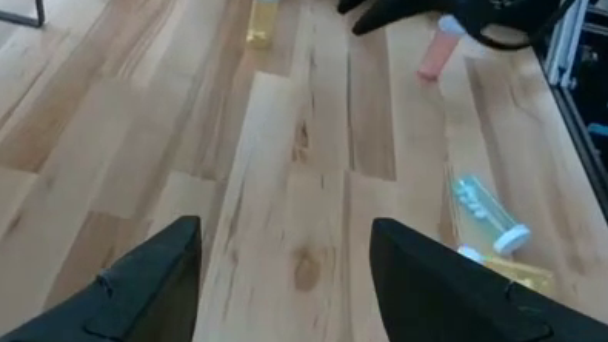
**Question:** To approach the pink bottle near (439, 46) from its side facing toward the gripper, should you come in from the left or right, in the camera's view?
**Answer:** left

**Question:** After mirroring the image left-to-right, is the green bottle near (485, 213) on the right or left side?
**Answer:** left

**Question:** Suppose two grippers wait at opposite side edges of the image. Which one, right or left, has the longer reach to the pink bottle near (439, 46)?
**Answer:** left

